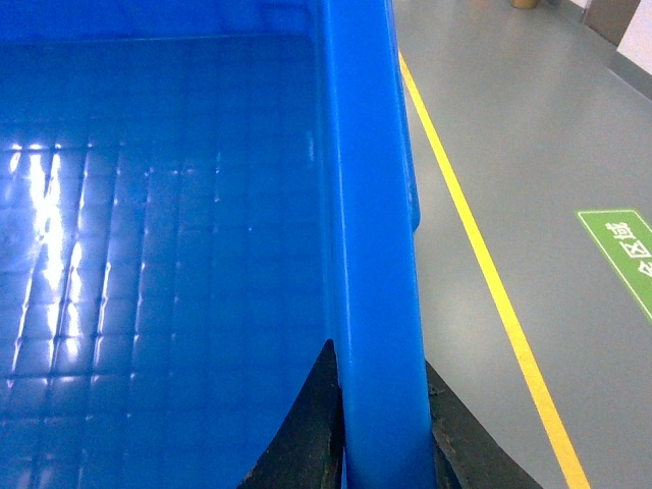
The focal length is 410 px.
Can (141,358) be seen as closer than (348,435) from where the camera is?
No

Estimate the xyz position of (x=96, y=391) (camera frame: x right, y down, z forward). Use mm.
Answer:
(-128, 75, 219)

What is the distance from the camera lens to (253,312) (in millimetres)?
232

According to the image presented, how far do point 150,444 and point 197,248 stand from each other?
0.108 m

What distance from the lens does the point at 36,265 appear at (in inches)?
9.45

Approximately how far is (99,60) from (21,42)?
6.2 cm

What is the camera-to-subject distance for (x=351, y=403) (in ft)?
0.233

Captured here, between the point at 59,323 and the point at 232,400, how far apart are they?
0.110 metres

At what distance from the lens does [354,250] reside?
0.079 meters

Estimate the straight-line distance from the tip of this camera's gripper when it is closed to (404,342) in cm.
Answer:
2.8

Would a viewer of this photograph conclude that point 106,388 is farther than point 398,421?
Yes

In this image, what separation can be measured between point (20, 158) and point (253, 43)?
0.168m

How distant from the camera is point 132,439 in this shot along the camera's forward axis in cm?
21.2

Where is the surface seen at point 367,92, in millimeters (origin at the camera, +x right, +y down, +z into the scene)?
(7, -35, 89)

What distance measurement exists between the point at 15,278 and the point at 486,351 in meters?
1.317

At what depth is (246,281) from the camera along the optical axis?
0.237 meters

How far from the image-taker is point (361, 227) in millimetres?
80

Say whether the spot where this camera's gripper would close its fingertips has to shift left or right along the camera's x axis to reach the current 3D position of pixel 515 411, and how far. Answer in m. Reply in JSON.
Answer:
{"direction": "right", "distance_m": 0.531}

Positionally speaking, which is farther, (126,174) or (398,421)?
(126,174)

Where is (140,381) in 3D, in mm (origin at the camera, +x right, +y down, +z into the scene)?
(-105, 70, 221)

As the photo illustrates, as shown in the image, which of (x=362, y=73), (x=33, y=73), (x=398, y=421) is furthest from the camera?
(x=33, y=73)

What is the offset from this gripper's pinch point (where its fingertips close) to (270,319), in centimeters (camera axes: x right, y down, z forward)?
(-4.4, 1.5, 12.9)

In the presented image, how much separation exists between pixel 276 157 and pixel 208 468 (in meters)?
0.181

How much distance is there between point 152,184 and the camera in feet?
0.833

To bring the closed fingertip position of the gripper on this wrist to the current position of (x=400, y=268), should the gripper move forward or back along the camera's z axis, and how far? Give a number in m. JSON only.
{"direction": "back", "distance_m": 0.022}

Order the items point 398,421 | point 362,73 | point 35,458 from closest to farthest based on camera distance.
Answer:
point 398,421 → point 362,73 → point 35,458

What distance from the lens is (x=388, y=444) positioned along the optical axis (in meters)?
0.069
